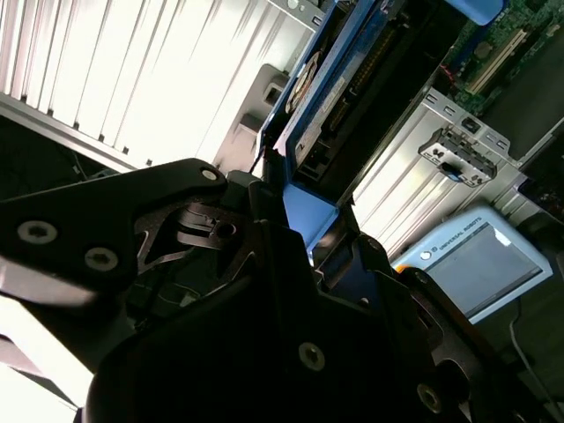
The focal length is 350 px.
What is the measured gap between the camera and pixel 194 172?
104mm

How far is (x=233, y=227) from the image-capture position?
4.37 inches

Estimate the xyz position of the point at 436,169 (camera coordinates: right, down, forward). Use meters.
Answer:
(0.246, -0.063, 0.546)

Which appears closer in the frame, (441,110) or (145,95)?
(441,110)

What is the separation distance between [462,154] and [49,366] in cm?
42.3

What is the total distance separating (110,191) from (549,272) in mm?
717

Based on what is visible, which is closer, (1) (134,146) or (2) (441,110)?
(2) (441,110)

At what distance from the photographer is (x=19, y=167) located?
4.857 ft

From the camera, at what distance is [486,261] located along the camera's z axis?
595 mm

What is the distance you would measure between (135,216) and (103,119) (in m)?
0.519

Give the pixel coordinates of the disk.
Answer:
[344,80]

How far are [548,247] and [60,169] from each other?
1673mm

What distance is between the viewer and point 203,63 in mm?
477

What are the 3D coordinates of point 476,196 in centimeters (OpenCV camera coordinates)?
(32.0, -2.1, 56.7)

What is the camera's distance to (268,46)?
1.520 ft

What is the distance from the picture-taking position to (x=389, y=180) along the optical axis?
0.558 metres

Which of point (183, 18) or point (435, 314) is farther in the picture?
point (183, 18)

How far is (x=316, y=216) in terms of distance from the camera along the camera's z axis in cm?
13.9
